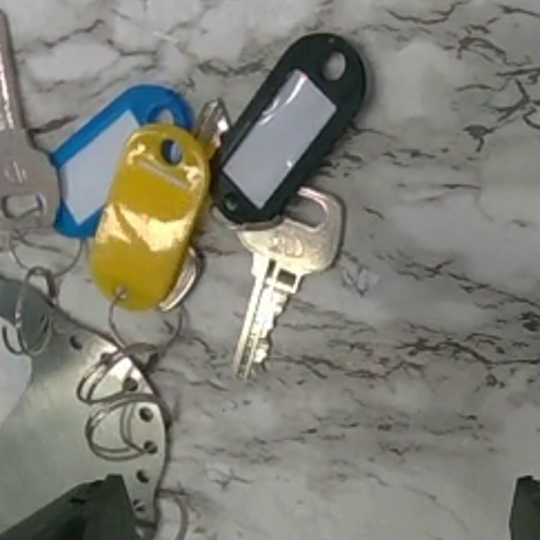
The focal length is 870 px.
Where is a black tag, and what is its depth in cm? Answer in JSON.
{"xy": [312, 94], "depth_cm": 19.1}
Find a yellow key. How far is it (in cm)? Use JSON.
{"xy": [154, 210], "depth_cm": 20.8}
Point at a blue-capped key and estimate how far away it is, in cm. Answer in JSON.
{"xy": [90, 158], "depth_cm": 21.4}
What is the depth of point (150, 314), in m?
0.23
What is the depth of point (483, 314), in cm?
20.2
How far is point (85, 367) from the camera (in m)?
0.24
